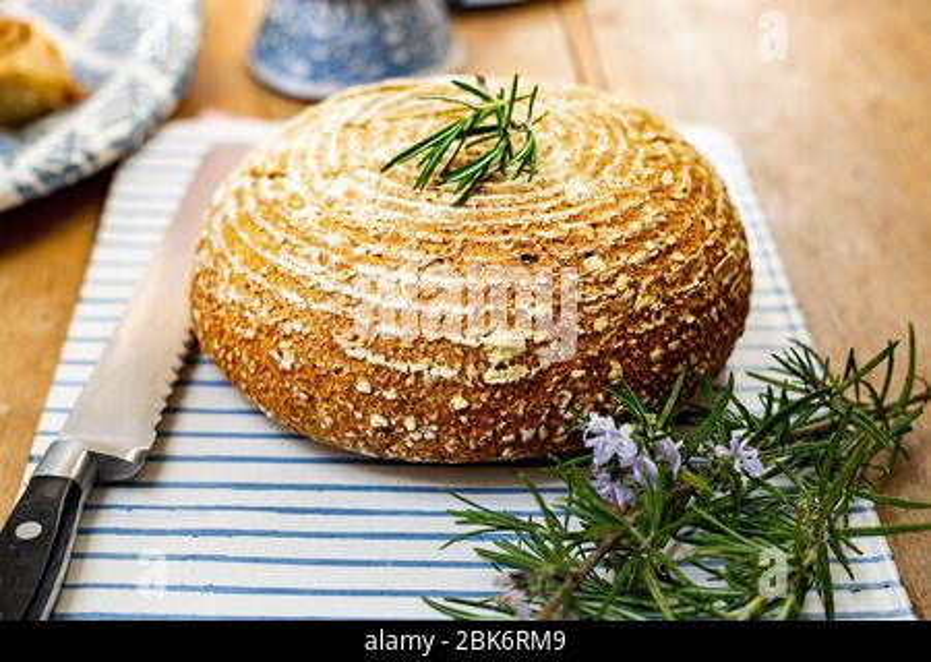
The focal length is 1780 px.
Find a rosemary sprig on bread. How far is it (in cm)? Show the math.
Position in the image: (478, 139)
Edges: (383, 170), (538, 89)
Apparent span = √((538 - 383)² + (170 - 89)²) = 175 px
Physical span ≈ 6.6 cm
Distance = focal length × physical span / apparent span = 1780 × 6.6 / 175 = 67.1 cm
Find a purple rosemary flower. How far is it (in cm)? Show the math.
Position in the image: (609, 441)
Edges: (586, 425), (634, 458)
Apparent span = √((634 - 586)² + (458 - 425)²) = 58 px
Physical span ≈ 2.0 cm
Distance = focal length × physical span / apparent span = 1780 × 2.0 / 58 = 61.4 cm
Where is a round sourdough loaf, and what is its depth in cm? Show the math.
Position in the image: (466, 278)
Edges: (193, 294), (747, 257)
Apparent span = √((747 - 193)² + (294 - 257)²) = 555 px
Physical span ≈ 20.3 cm
Distance = focal length × physical span / apparent span = 1780 × 20.3 / 555 = 65.1 cm
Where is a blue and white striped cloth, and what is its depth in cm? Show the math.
Position in the image: (305, 493)
Edges: (32, 462), (876, 518)
Apparent span = √((876 - 32)² + (518 - 462)²) = 846 px
Physical span ≈ 31.0 cm
Distance = focal length × physical span / apparent span = 1780 × 31.0 / 846 = 65.2 cm
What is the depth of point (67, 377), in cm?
71.8
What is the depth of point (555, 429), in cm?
64.7
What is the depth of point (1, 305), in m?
0.78
